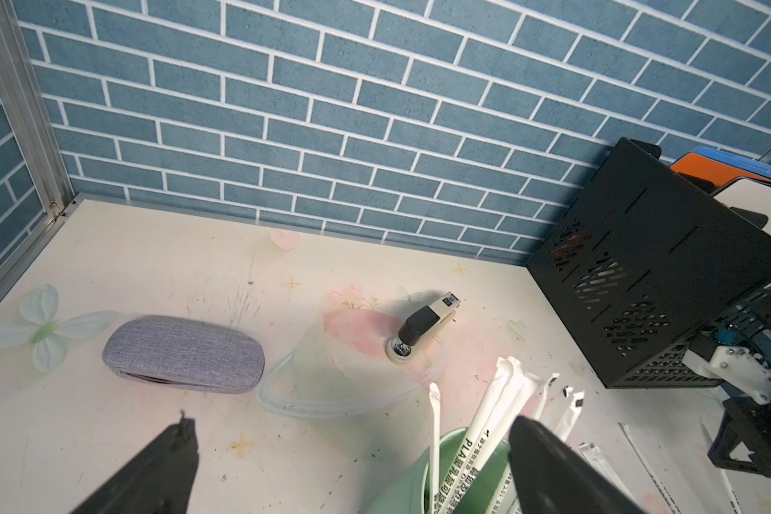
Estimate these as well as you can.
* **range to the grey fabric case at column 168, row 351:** 353 millimetres.
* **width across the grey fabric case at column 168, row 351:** 73 millimetres.
